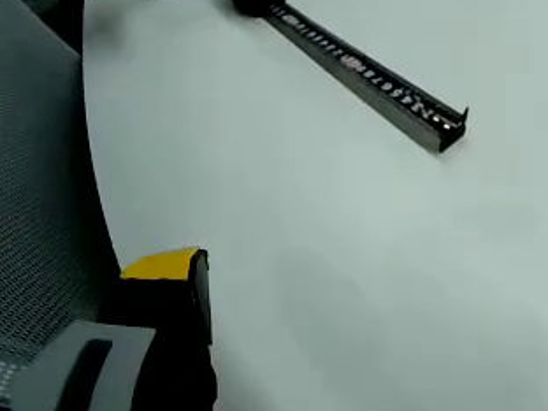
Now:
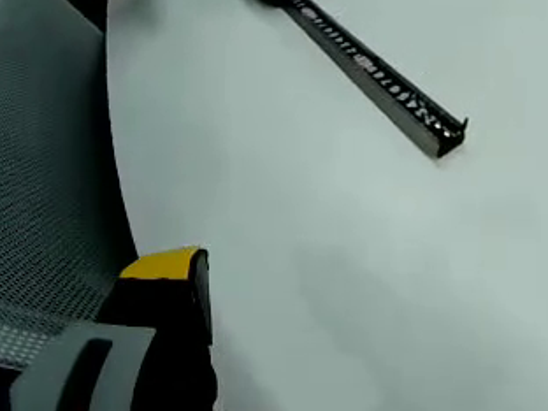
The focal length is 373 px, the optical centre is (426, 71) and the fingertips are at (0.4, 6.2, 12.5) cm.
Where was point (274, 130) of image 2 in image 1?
[262, 137]
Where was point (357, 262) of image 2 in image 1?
[351, 264]
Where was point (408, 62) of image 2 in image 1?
[397, 61]
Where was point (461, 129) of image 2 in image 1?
[461, 120]
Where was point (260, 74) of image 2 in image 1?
[244, 83]
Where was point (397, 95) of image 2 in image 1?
[390, 92]
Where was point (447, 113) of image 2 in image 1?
[445, 105]
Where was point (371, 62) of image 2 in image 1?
[359, 62]
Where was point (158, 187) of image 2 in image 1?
[141, 200]
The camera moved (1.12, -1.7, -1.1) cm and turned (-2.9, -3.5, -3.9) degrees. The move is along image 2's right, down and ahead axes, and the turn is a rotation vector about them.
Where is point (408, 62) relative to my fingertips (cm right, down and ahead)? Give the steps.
Match in image 1: (397, 61)
Lens distortion: small
Corrected for the turn = (397, 61) rotated by (2.9, 3.5, 3.9) degrees = (421, 41)
Disparity in y = 41 - 62 = -21 px
Pixels from centre = 41 - 71 = -30 px
Depth = (focal length * move down - pixels from centre * move ahead) / disparity = (373 * (-1.7) - (-30) * (-1.1)) / (-21) = (-634.1 - 33) / (-21) = -667.1 / (-21) = 31.8 cm
Right of the camera = (x - centre x) * depth / focal length = (408 - 426) * 31.8 / 373 = -1.5 cm
Down from the camera = (y - centre y) * depth / focal length = (62 - 71) * 31.8 / 373 = -0.8 cm
From the fingertips = (right, down, depth) - fingertips = (-1.5, -0.8, 31.8) - (0.4, 6.2, 12.5) = (-1.9, -7.0, 19.3) cm
Between the fingers? no
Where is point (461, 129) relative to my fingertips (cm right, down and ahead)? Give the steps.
Match in image 1: (461, 120)
Lens distortion: small
Corrected for the turn = (461, 120) rotated by (2.9, 3.5, 3.9) degrees = (481, 104)
Disparity in y = 104 - 129 = -25 px
Pixels from centre = 104 - 71 = 33 px
Depth = (focal length * move down - pixels from centre * move ahead) / disparity = (373 * (-1.7) - 33 * (-1.1)) / (-25) = (-634.1 - (-36.3)) / (-25) = -597.8 / (-25) = 23.9 cm
Right of the camera = (x - centre x) * depth / focal length = (461 - 426) * 23.9 / 373 = 2.2 cm
Down from the camera = (y - centre y) * depth / focal length = (129 - 71) * 23.9 / 373 = 3.7 cm
From the fingertips = (right, down, depth) - fingertips = (2.2, 3.7, 23.9) - (0.4, 6.2, 12.5) = (1.8, -2.5, 11.4) cm
Between the fingers? no
